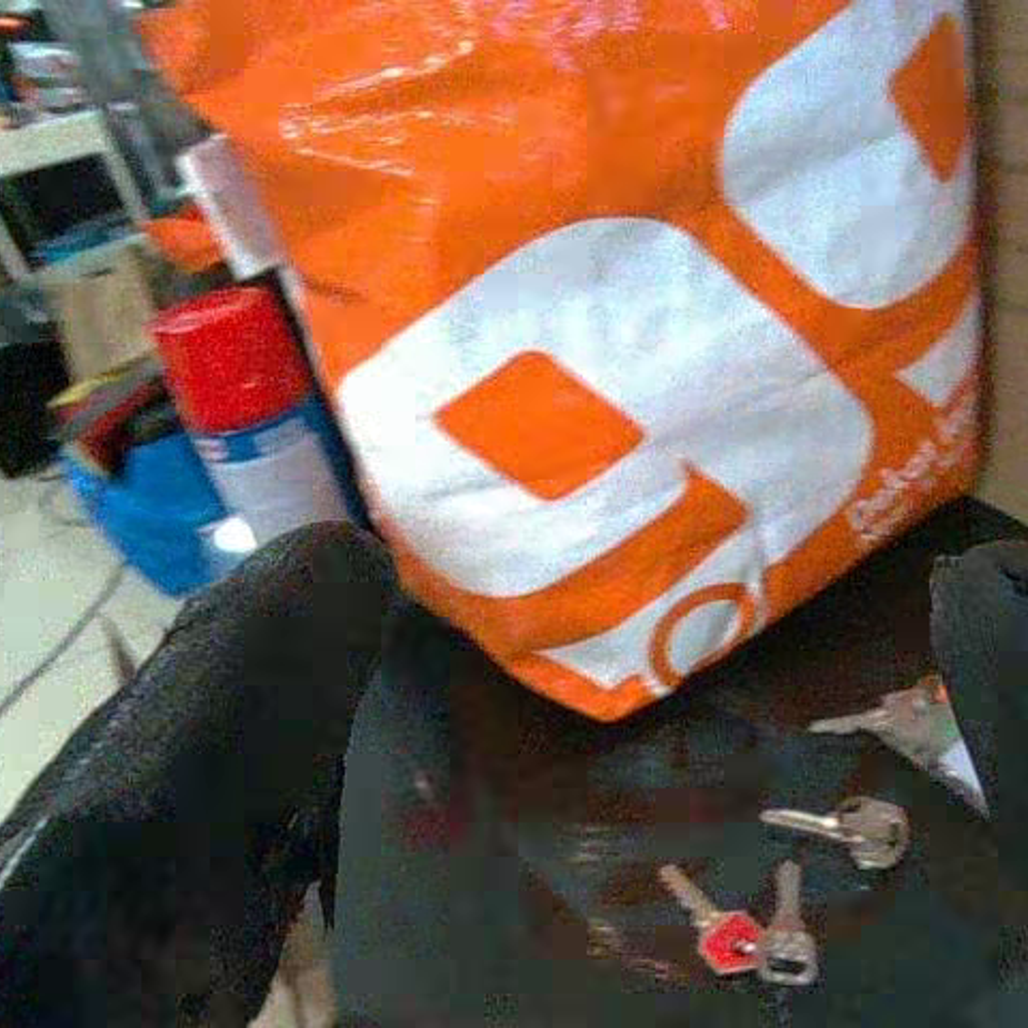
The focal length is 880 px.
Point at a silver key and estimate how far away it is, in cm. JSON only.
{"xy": [789, 958], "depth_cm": 31.9}
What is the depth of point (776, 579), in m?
0.404
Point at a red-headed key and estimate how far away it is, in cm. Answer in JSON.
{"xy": [727, 943], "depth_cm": 32.7}
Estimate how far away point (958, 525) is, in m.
0.477
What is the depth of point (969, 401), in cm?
43.0
